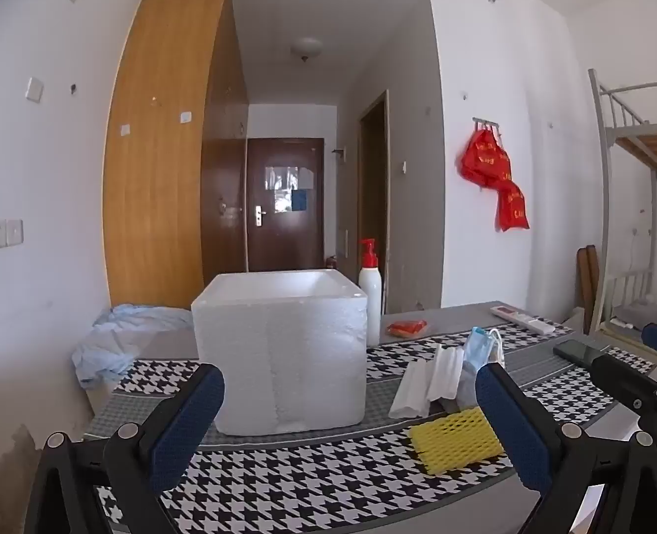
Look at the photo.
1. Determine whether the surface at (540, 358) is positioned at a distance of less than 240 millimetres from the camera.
no
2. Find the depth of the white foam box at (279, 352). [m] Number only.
0.293
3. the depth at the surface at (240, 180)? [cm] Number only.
331.1
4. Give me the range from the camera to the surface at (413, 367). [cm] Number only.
41.6
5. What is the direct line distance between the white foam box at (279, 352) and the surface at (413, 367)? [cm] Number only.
22.1
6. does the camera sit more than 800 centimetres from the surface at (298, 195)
no
